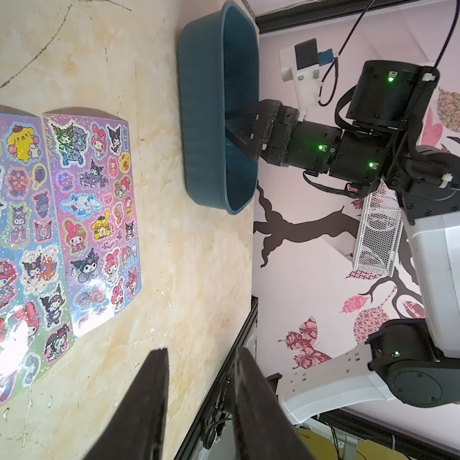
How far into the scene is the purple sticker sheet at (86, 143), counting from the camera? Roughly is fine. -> ~8 inches
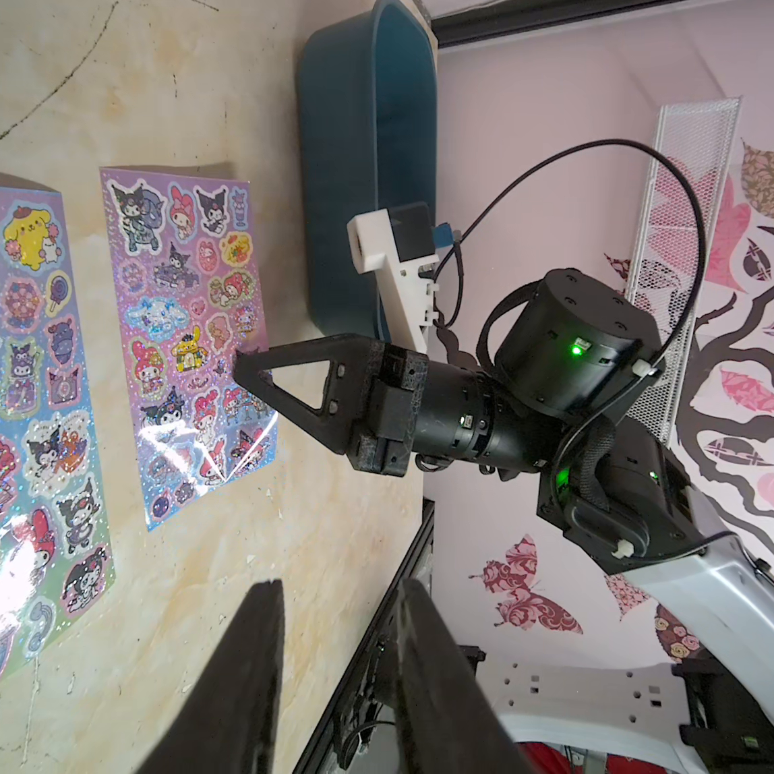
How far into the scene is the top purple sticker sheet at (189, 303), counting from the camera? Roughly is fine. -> ~10 inches
